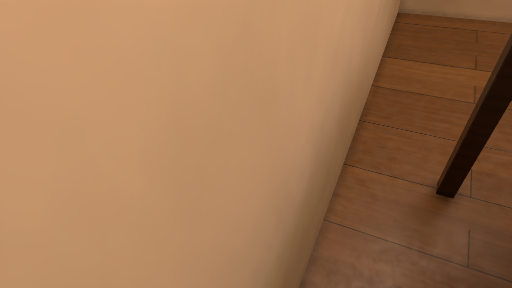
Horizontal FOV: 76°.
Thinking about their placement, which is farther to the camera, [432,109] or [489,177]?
[432,109]

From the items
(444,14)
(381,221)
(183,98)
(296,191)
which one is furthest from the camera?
(444,14)

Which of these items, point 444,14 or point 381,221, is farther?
point 444,14

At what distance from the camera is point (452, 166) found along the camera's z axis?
3.571ft

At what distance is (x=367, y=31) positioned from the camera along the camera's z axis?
1033mm

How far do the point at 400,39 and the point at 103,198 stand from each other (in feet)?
6.934

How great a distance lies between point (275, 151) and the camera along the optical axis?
0.458 metres

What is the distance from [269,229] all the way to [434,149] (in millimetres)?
1101

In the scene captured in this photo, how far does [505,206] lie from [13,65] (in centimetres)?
143.5

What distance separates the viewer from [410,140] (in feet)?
4.606

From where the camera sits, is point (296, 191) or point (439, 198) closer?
point (296, 191)

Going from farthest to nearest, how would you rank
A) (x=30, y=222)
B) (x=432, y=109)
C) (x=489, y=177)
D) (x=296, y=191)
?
1. (x=432, y=109)
2. (x=489, y=177)
3. (x=296, y=191)
4. (x=30, y=222)

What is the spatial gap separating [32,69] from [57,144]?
0.035 m

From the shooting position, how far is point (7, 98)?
0.127m

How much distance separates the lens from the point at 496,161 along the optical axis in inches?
50.57

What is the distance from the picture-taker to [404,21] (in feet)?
6.869

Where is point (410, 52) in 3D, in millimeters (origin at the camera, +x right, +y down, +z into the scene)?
(876, -519, 1852)

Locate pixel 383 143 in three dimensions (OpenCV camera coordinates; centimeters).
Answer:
(55.0, -0.2, 140.8)

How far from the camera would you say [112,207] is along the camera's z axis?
193 mm

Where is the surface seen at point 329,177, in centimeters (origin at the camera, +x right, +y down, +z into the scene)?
(23.8, 10.9, 105.8)

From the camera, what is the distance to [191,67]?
23.0 centimetres

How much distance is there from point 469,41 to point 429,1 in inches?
15.31

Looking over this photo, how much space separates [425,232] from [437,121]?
0.583 meters
